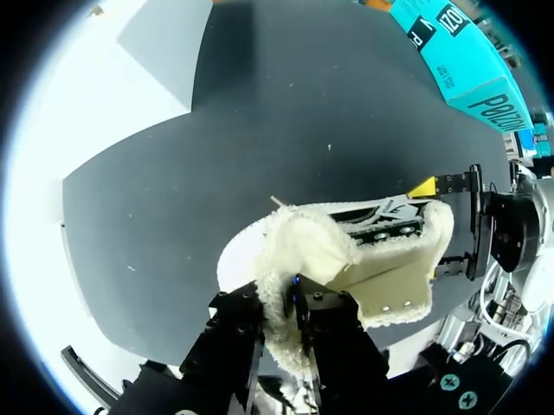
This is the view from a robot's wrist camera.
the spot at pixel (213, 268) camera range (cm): 18.6
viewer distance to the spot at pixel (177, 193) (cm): 17.8
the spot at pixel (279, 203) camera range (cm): 18.0
